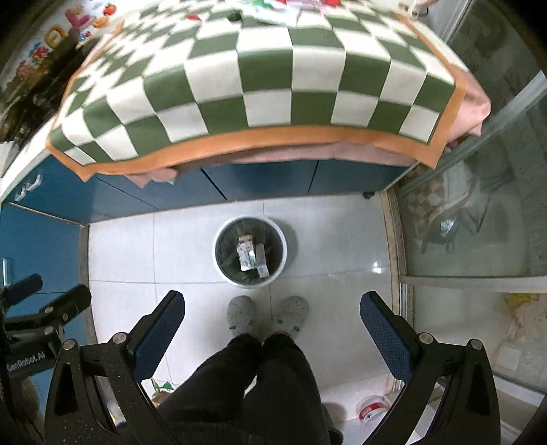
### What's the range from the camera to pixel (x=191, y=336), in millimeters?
In camera coordinates, pixel (x=191, y=336) has a depth of 910mm.

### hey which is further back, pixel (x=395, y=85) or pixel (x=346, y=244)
For pixel (x=395, y=85) versus pixel (x=346, y=244), the deeper object is pixel (x=346, y=244).

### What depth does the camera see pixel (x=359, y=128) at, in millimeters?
In this image, the depth of pixel (x=359, y=128) is roughly 359mm.

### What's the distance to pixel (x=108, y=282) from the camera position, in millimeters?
Pixel (x=108, y=282) has a depth from the camera of 969mm.

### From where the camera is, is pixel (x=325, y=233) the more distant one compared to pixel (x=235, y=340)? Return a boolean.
true

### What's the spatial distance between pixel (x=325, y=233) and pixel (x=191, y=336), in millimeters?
The segment joining pixel (x=325, y=233) and pixel (x=191, y=336) has a length of 840mm.

